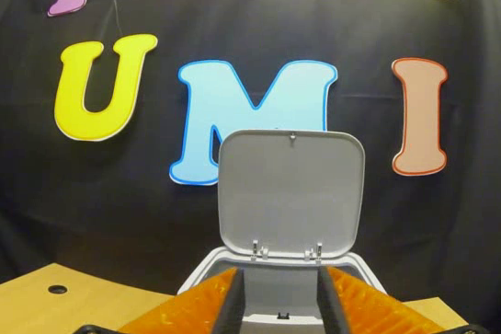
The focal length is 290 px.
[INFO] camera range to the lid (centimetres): 37.4
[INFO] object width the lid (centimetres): 19.2
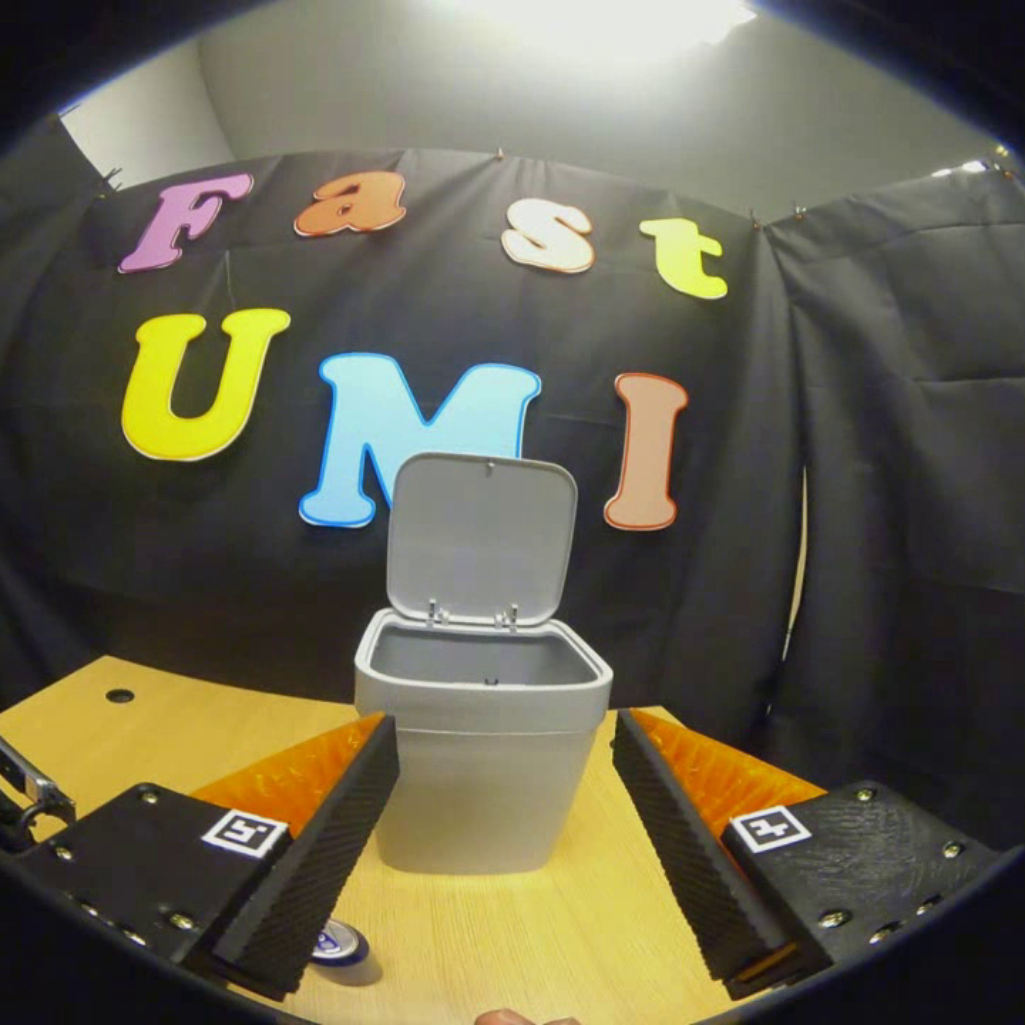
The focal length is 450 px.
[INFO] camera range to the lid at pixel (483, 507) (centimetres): 46.0
